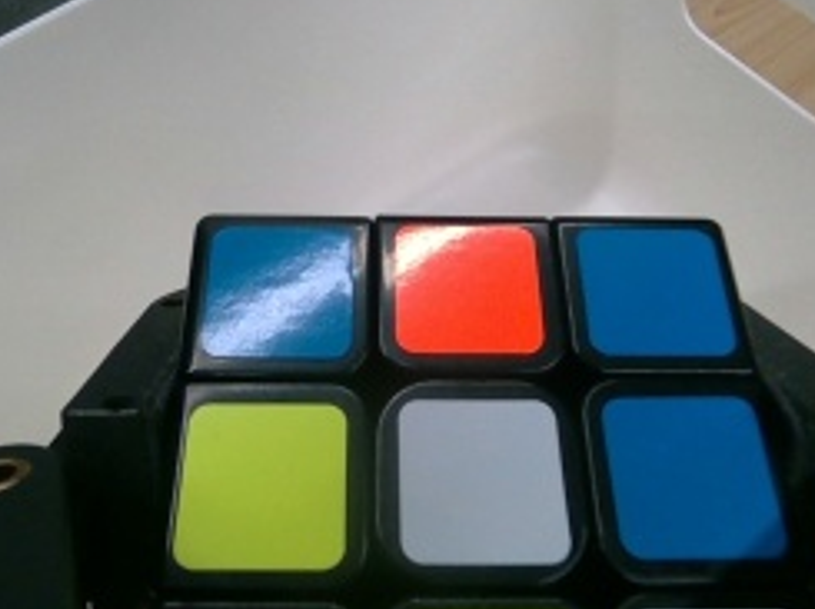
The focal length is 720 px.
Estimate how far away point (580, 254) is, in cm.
8.4
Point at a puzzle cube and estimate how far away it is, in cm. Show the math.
Pixel: (477, 444)
Edge pixels: (177, 454), (776, 454)
Apparent size = 776 - 177 = 599 px
True size ≈ 6.0 cm
Depth = focal length * true size / apparent size = 720 * 6.0 / 599 = 7.2 cm
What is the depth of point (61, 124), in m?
0.17
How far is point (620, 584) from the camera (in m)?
0.07
